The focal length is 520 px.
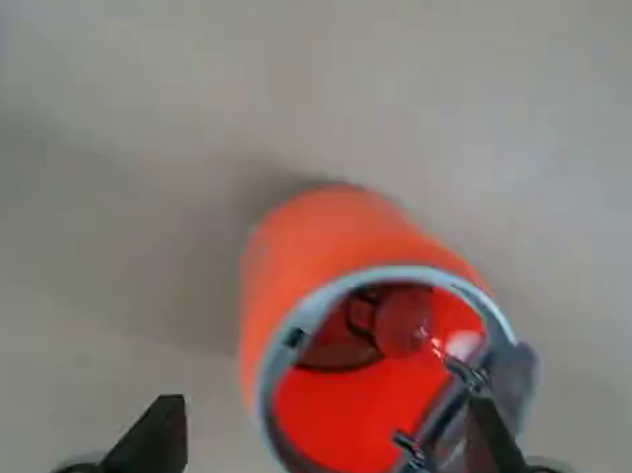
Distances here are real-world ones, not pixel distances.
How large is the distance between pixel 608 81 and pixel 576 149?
0.230 ft

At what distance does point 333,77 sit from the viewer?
453 mm

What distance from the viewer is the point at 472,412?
13.3 cm

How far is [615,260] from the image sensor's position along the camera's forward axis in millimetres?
532

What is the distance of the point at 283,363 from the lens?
29.4 cm

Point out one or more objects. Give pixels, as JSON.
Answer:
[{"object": "water bottle", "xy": [399, 320]}]

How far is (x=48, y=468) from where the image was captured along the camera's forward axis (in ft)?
1.720

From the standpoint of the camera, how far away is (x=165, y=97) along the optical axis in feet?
1.455

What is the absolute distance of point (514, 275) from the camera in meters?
0.523

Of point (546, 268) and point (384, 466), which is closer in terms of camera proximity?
point (384, 466)

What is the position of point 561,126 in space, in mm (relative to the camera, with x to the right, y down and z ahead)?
(238, -107, 486)

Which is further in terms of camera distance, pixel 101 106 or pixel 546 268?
pixel 546 268

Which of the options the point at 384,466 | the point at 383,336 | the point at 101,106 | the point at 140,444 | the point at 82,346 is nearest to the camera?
the point at 140,444

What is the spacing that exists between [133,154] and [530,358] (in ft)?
1.154

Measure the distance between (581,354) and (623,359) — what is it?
0.057 meters

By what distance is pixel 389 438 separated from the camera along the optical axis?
33.6cm

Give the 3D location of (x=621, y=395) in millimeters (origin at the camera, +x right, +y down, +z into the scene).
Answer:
(360, 189, 582)

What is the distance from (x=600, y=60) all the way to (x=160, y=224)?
435 millimetres
